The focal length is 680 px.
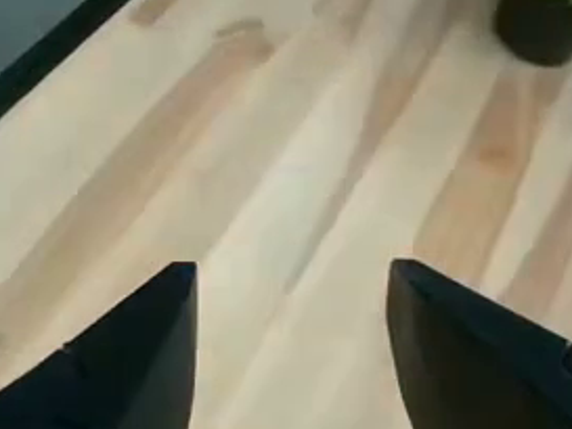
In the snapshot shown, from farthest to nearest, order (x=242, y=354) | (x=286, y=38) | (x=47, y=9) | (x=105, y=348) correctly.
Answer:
(x=47, y=9) > (x=286, y=38) > (x=242, y=354) > (x=105, y=348)

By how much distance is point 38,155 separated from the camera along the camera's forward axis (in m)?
0.361

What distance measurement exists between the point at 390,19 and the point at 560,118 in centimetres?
13.3

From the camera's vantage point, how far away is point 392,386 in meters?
0.348

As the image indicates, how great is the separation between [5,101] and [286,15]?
19.2 centimetres

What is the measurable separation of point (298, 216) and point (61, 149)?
0.136 meters

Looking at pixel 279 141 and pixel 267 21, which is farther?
pixel 267 21

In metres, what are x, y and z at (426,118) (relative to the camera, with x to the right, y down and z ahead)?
(0.089, -0.062, 0.440)

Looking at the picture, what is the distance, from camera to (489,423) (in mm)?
76

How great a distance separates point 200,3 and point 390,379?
0.265 metres

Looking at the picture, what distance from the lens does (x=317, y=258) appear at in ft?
1.221

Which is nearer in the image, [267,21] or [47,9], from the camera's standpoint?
[267,21]

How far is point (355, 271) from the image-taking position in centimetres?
37.4

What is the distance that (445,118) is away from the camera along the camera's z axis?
44.4cm

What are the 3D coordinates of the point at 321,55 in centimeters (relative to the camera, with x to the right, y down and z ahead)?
(2.3, -10.4, 44.5)

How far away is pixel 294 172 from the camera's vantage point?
39.5cm

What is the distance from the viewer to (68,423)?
5.9 cm

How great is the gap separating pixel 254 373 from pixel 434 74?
24.3 cm

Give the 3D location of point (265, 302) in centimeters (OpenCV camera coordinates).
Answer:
(-1.1, 4.5, 35.3)

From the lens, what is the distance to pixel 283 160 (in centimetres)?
39.8

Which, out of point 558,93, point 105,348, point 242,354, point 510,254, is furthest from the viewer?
point 558,93

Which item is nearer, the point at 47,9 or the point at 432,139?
the point at 432,139

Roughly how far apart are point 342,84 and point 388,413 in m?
0.204
